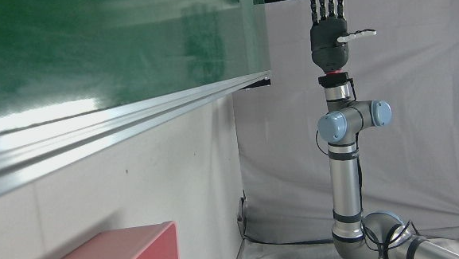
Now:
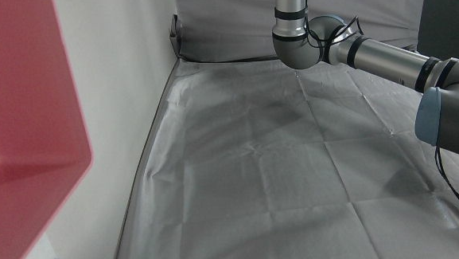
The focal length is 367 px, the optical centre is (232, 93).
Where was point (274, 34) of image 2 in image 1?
[333, 233]
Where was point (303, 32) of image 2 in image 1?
[360, 233]
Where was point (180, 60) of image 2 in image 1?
[245, 241]
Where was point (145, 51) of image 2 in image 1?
[218, 243]
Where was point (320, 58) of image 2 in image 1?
[380, 256]
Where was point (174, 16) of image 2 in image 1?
[241, 199]
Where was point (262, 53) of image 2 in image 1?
[322, 236]
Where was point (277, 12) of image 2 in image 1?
[335, 213]
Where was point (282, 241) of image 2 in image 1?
out of view
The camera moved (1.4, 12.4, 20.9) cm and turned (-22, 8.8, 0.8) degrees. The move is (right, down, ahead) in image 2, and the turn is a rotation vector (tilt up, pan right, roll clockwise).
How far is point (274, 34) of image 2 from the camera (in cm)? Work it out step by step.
Same point in image 1: (333, 233)
Lens distortion: small
Corrected for the turn = (333, 233) rotated by (22, -8.8, -0.8) degrees = (270, 83)
Parallax in y = 83 - 34 = 49 px
Pixels from centre = 83 - 93 = -10 px
Depth = (focal length * move down - pixels from centre * move ahead) / parallax = (367 * 12.4 - (-10) * 20.9) / 49 = (4550.8 - (-209)) / 49 = 4759.8 / 49 = 97.1 cm
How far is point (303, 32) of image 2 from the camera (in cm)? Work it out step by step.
Same point in image 1: (360, 233)
Lens distortion: small
Corrected for the turn = (360, 233) rotated by (22, -8.8, -0.8) degrees = (294, 82)
Parallax in y = 82 - 32 = 50 px
Pixels from centre = 82 - 93 = -11 px
Depth = (focal length * move down - pixels from centre * move ahead) / parallax = (367 * 12.4 - (-11) * 20.9) / 50 = (4550.8 - (-229.9)) / 50 = 4780.7 / 50 = 95.6 cm
